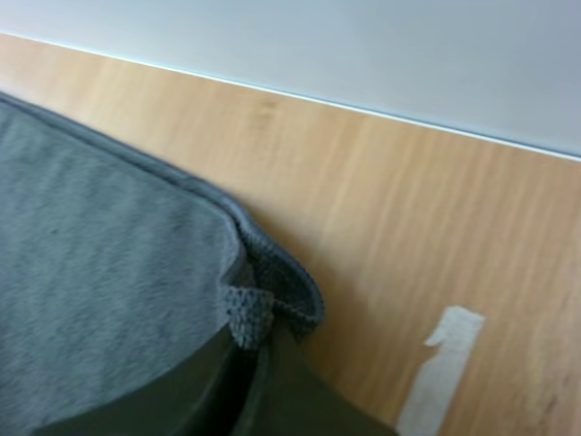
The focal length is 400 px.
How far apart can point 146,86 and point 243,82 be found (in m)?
0.07

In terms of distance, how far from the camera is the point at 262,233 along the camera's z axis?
0.521 ft

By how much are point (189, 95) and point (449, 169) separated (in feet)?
0.45

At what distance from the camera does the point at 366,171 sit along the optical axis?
15.0cm

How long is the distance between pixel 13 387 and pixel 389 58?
0.22 m

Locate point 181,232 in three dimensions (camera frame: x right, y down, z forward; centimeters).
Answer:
(-4.7, 0.6, 17.5)

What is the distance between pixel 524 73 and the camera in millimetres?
117

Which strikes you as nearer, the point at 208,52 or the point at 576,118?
the point at 576,118

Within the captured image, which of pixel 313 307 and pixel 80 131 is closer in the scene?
pixel 313 307

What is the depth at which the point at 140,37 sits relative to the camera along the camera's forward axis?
222mm

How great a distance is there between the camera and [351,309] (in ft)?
0.46

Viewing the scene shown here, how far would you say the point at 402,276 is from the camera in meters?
0.13

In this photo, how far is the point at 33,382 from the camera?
7.25 inches

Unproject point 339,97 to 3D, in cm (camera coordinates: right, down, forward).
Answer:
(2.0, -4.9, 16.1)

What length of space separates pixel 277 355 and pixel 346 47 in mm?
114

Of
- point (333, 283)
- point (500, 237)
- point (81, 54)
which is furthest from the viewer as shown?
point (81, 54)

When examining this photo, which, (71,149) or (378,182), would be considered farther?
(71,149)

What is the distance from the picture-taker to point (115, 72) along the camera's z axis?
0.24m

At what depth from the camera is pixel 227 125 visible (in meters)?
0.19

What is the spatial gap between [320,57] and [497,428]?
140mm

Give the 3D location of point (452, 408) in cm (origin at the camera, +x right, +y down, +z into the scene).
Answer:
(4.9, 5.7, 11.7)

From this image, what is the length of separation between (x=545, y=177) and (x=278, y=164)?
98mm

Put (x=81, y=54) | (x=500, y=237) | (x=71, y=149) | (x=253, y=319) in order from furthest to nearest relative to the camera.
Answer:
(x=81, y=54), (x=71, y=149), (x=500, y=237), (x=253, y=319)
